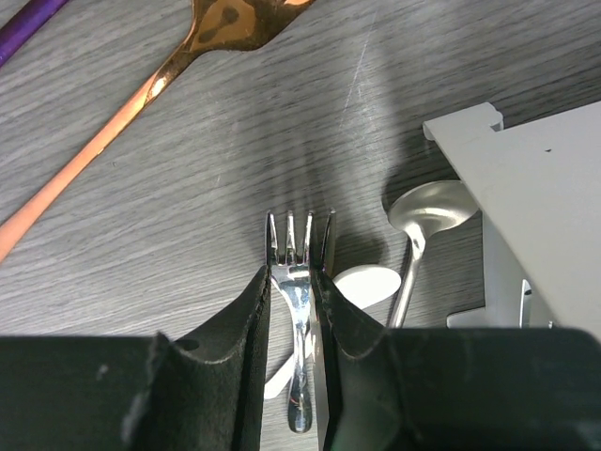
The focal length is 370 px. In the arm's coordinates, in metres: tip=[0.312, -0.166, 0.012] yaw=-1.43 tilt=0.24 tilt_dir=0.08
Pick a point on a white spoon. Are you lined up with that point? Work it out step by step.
White spoon: pixel (366, 284)
Where the gripper would land: (293, 272)
Offset right in the picture ≈ 0.029 m
Offset up in the picture ≈ 0.000 m
Picture right, in the arm's axes = (cos(yaw), sin(yaw)) = (cos(-1.43), sin(-1.43)) = (0.140, -0.990)
Picture up, in the arm's axes = (-sin(yaw), cos(yaw)) = (0.990, 0.140)
Move = offset right × picture right + offset up × picture up = 0.029 × (0.140, -0.990) + 0.000 × (0.990, 0.140) = (0.004, -0.029) m
Target = tip + move = (0.312, -0.166) + (0.004, -0.029) = (0.316, -0.195) m
Length of the move = √(0.004² + (-0.029)²) = 0.029 m
Lined up (within 0.02 m)? 0.029 ≥ 0.02, so no
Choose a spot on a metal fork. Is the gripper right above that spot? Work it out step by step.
Metal fork: pixel (291, 276)
Where the gripper would land: (293, 272)
Offset right in the picture ≈ -0.001 m
Offset up in the picture ≈ 0.002 m
Picture right, in the arm's axes = (cos(yaw), sin(yaw)) = (cos(-1.43), sin(-1.43)) = (0.140, -0.990)
Picture up, in the arm's axes = (-sin(yaw), cos(yaw)) = (0.990, 0.140)
Move = offset right × picture right + offset up × picture up = -0.001 × (0.140, -0.990) + 0.002 × (0.990, 0.140) = (0.002, 0.001) m
Target = tip + move = (0.312, -0.166) + (0.002, 0.001) = (0.314, -0.165) m
Length of the move = √(0.002² + 0.001²) = 0.002 m
Lined up (within 0.02 m)? 0.002 < 0.02, so yes
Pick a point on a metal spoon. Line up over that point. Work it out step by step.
Metal spoon: pixel (435, 207)
Where the gripper would land: (293, 272)
Offset right in the picture ≈ 0.047 m
Offset up in the picture ≈ 0.038 m
Picture right, in the arm's axes = (cos(yaw), sin(yaw)) = (cos(-1.43), sin(-1.43)) = (0.140, -0.990)
Picture up, in the arm's axes = (-sin(yaw), cos(yaw)) = (0.990, 0.140)
Move = offset right × picture right + offset up × picture up = 0.047 × (0.140, -0.990) + 0.038 × (0.990, 0.140) = (0.044, -0.041) m
Target = tip + move = (0.312, -0.166) + (0.044, -0.041) = (0.356, -0.207) m
Length of the move = √(0.044² + (-0.041)²) = 0.060 m
Lined up before moving (within 0.02 m)? 0.060 ≥ 0.02, so no
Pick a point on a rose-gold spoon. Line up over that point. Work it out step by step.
Rose-gold spoon: pixel (223, 23)
Where the gripper would land: (293, 272)
Offset right in the picture ≈ -0.017 m
Offset up in the picture ≈ 0.089 m
Picture right, in the arm's axes = (cos(yaw), sin(yaw)) = (cos(-1.43), sin(-1.43)) = (0.140, -0.990)
Picture up, in the arm's axes = (-sin(yaw), cos(yaw)) = (0.990, 0.140)
Move = offset right × picture right + offset up × picture up = -0.017 × (0.140, -0.990) + 0.089 × (0.990, 0.140) = (0.086, 0.029) m
Target = tip + move = (0.312, -0.166) + (0.086, 0.029) = (0.398, -0.137) m
Length of the move = √(0.086² + 0.029²) = 0.091 m
Lined up before moving (within 0.02 m)? 0.091 ≥ 0.02, so no
